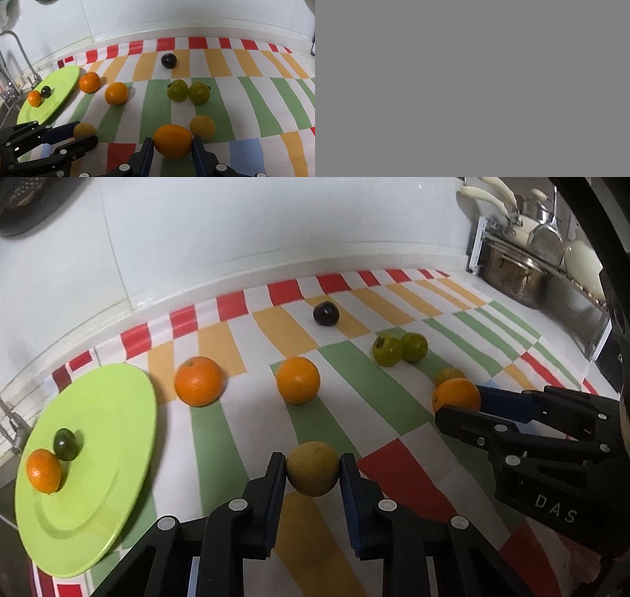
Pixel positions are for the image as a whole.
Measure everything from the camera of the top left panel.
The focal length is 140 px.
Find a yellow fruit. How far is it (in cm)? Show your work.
Pixel: (202, 127)
Edges: (190, 121), (215, 132)
Apparent span = √((215 − 190)² + (132 − 121)²) = 27 px
Actual span ≈ 2.7 cm
Depth = focal length × actual span / apparent span = 140 × 2.7 / 27 = 14.0 cm
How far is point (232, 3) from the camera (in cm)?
24.9
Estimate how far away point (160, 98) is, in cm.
19.4
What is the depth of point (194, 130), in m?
0.14
